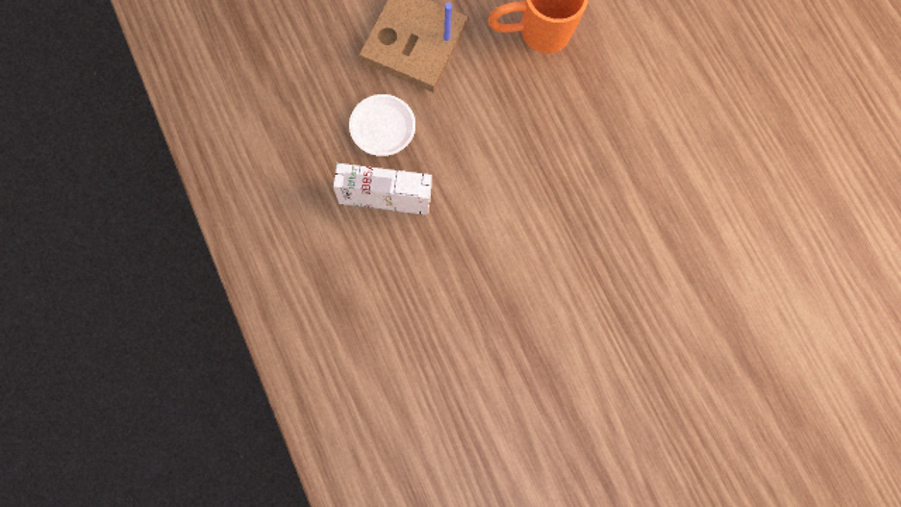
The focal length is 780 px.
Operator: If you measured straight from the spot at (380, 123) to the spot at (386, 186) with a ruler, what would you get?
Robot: 4.5 inches
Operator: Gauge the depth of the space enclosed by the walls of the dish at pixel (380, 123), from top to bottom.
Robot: 0.3 inches
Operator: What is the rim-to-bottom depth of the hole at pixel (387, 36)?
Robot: 0.5 inches
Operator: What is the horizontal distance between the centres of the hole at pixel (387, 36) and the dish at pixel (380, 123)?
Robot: 4.3 inches
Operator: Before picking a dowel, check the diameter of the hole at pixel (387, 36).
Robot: 0.9 inches
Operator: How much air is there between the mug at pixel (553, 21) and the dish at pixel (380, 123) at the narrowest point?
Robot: 5.2 inches
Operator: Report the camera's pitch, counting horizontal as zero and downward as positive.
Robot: 76°
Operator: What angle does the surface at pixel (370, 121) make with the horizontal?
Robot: 0°
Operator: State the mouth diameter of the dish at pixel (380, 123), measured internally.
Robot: 2.7 inches
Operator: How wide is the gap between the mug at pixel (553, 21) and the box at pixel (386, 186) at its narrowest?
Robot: 7.9 inches
